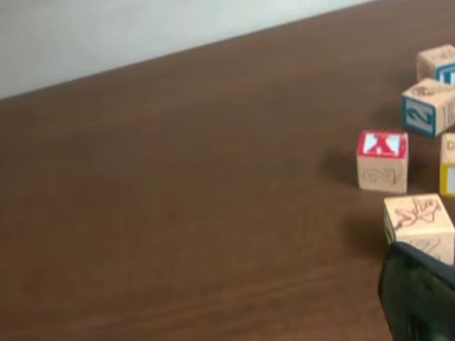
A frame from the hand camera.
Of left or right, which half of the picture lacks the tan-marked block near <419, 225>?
Left.
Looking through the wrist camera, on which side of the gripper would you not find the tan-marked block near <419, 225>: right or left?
Left.
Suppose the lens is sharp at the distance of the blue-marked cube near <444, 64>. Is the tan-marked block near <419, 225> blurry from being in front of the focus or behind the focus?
In front of the focus.
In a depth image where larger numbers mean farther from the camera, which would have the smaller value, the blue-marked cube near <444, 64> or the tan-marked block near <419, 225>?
The tan-marked block.
